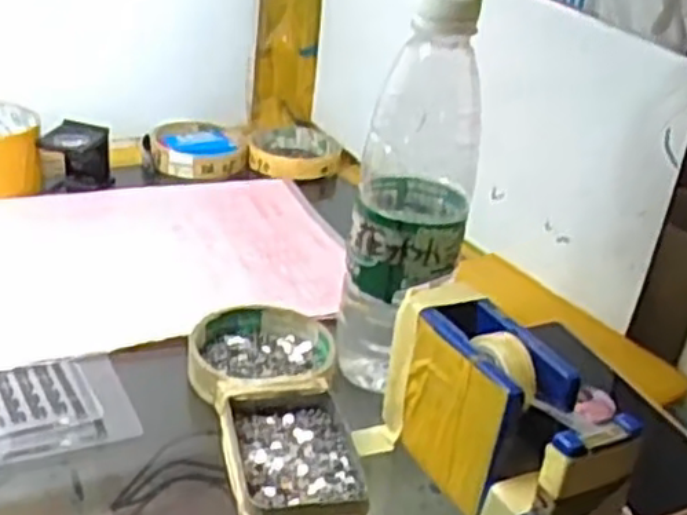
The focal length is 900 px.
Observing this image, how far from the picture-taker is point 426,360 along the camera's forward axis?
0.449m

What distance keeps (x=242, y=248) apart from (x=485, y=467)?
30.2cm

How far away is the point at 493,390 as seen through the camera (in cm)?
40.5

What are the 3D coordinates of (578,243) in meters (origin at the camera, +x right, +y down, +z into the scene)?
(0.163, -0.010, 0.622)

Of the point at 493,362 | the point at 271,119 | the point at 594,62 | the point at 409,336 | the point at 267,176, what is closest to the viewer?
the point at 493,362

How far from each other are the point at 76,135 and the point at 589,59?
0.386m

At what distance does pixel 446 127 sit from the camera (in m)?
0.478

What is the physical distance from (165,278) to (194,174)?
180mm

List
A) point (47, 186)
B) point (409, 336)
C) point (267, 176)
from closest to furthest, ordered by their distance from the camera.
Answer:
point (409, 336) < point (47, 186) < point (267, 176)

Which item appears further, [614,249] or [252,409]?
[614,249]

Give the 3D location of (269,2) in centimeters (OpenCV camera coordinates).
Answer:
(-7.0, -24.2, 86.2)

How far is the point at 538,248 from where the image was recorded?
655 mm

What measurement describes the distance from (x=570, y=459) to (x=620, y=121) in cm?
27.8

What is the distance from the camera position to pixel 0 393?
0.482 m

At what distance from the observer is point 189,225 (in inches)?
26.94

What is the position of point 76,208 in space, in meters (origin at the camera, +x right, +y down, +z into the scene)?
(-0.203, -0.037, 0.690)

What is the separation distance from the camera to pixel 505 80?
661mm

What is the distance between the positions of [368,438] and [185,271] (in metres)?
0.201

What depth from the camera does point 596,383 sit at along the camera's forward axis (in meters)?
0.549

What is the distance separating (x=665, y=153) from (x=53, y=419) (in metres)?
0.382

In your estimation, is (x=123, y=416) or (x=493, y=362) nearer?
(x=493, y=362)

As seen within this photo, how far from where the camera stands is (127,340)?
534 mm

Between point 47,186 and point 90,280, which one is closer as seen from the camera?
point 90,280
